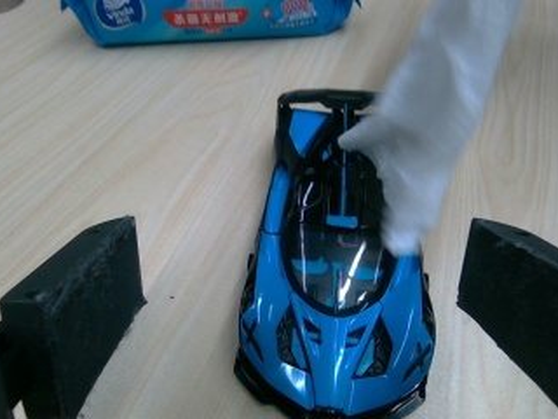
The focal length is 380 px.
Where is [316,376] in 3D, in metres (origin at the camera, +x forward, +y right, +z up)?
(0.119, 0.012, -0.052)

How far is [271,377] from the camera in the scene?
12.2 centimetres

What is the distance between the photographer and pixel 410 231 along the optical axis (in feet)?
0.488

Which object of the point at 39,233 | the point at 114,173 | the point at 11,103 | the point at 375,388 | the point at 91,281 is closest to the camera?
the point at 91,281

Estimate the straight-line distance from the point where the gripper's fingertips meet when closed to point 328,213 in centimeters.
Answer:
4.2

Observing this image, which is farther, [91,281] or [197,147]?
[197,147]

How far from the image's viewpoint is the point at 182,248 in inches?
6.88

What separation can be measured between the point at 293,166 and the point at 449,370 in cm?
10.1

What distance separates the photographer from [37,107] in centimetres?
24.5

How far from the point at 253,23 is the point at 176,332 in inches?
9.09

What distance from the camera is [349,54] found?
28.2cm

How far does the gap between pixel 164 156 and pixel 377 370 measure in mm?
158

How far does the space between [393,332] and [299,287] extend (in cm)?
3.5

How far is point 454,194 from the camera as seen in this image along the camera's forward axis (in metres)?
0.196

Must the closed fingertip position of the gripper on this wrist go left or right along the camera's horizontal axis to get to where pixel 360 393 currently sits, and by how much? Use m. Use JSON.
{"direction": "right", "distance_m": 0.019}

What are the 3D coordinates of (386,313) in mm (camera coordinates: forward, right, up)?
(130, 36, -35)

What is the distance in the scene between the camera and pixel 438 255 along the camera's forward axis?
17.3 centimetres

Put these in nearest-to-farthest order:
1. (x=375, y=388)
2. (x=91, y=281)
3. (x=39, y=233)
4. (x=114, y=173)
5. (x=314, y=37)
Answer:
1. (x=91, y=281)
2. (x=375, y=388)
3. (x=39, y=233)
4. (x=114, y=173)
5. (x=314, y=37)

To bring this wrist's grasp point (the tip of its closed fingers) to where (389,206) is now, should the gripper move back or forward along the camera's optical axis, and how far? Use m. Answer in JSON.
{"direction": "forward", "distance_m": 0.040}

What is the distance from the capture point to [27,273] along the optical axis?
0.166 meters

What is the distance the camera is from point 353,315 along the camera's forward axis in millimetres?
129

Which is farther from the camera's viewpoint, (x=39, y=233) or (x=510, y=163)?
(x=510, y=163)

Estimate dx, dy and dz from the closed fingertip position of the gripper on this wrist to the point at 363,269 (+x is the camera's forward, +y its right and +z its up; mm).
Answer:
(26, 25, -14)

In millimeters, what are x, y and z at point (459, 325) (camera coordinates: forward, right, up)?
(152, 72, -46)

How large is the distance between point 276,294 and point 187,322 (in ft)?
0.143

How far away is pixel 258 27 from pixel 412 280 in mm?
228

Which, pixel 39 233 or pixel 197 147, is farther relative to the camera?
pixel 197 147
